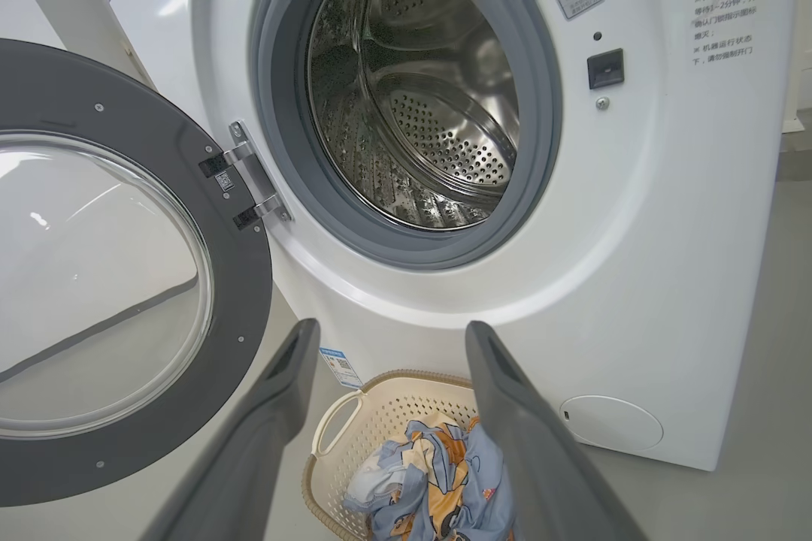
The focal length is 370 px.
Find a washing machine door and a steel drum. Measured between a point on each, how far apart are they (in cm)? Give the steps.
Washing machine door: at (236, 315), depth ≈ 49.0 cm
Steel drum: at (428, 135), depth ≈ 66.7 cm
Difference in the image plane ≈ 41.3 cm
Depth difference = 66.7 - 49.0 = 17.7 cm
Total distance = sqrt(difference in the image plane^2 + depth difference^2) = sqrt(41.3^2 + 17.7^2) = 44.9 cm
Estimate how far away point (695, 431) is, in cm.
35.6
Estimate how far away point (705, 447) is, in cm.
36.2
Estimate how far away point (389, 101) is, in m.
0.66
